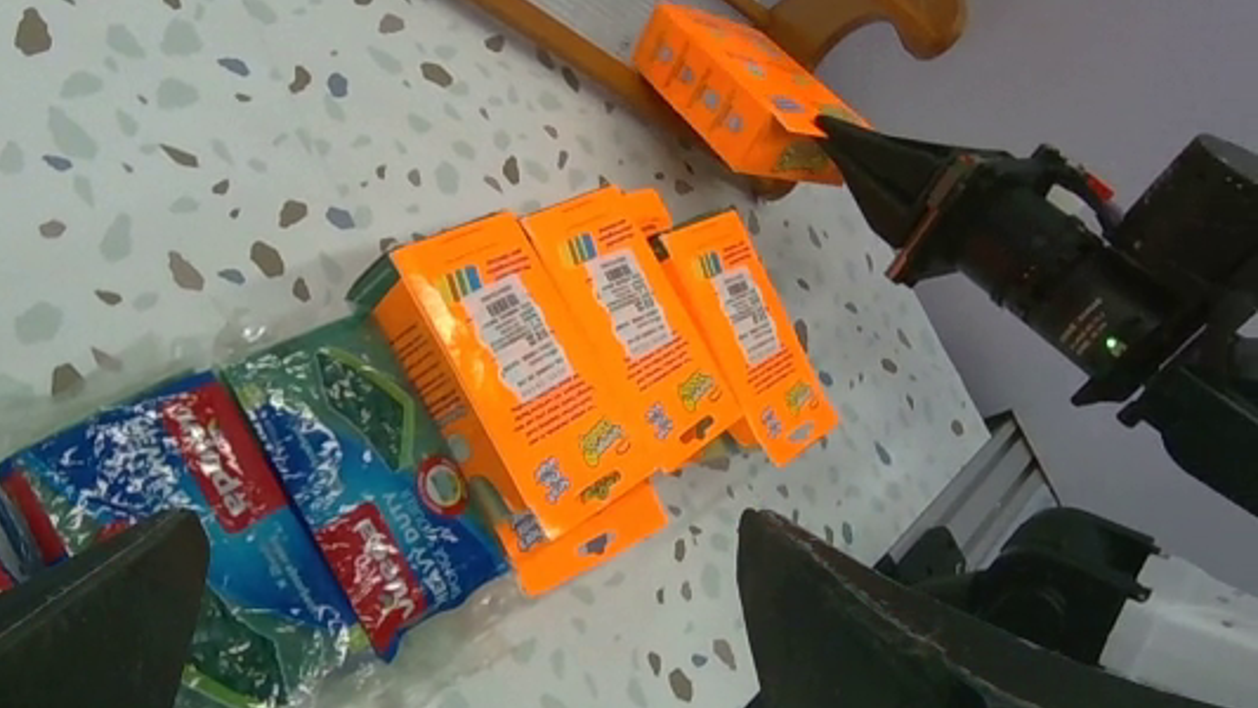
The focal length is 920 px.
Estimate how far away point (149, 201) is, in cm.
40.6
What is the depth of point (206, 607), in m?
0.302
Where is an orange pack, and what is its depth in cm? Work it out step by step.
Position in the image: (709, 258)
Edge pixels: (686, 225), (797, 452)
Size in the image = sqrt((797 - 686)^2 + (452 - 225)^2) = 253 px
Physical size ≈ 13.1 cm
Distance = focal length * physical size / size in the image = 920 * 13.1 / 253 = 47.6 cm
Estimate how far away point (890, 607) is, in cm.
9.9
